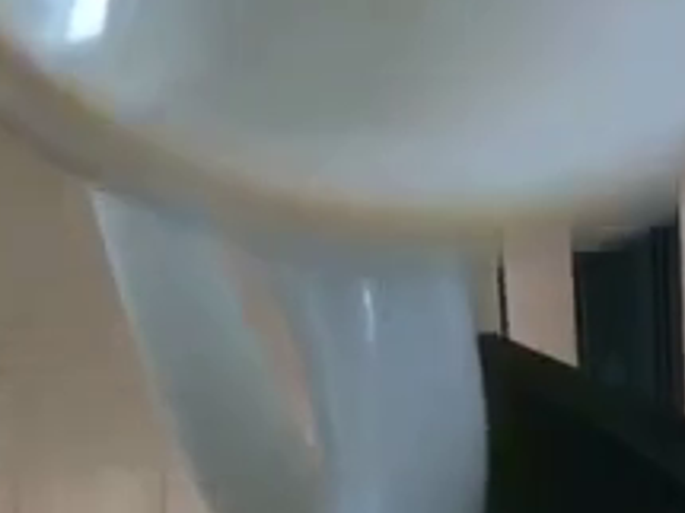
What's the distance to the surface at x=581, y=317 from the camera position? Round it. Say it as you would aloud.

forty-one centimetres

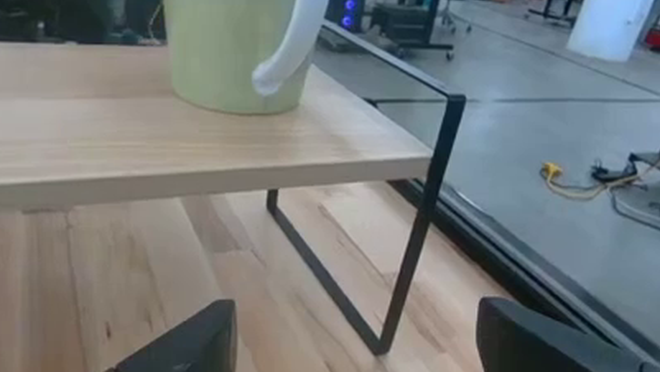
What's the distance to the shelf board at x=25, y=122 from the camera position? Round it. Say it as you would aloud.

twenty-four centimetres

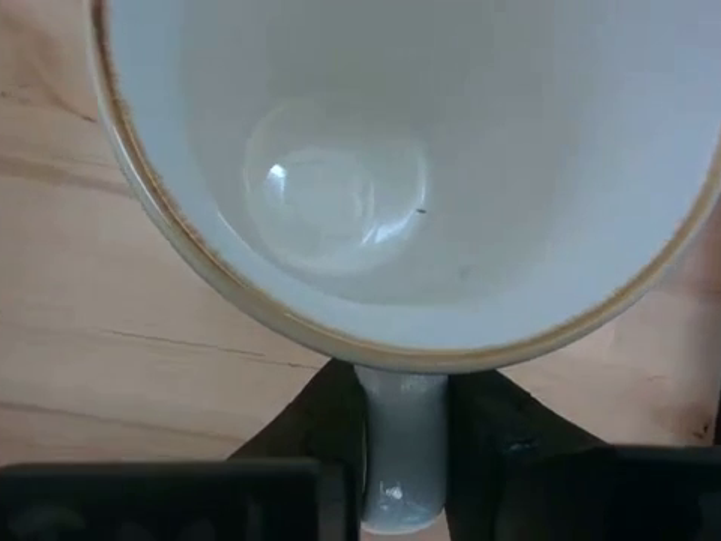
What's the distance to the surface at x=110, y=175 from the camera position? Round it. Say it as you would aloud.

seventeen centimetres

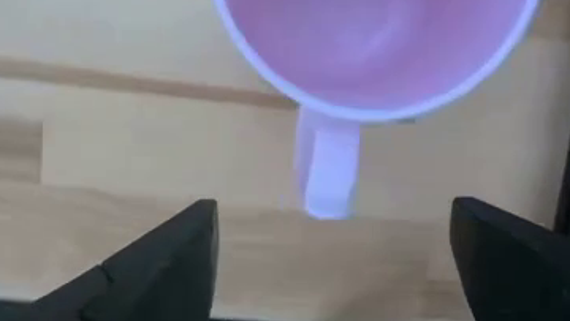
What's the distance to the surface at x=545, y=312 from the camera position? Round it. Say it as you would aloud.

eight centimetres

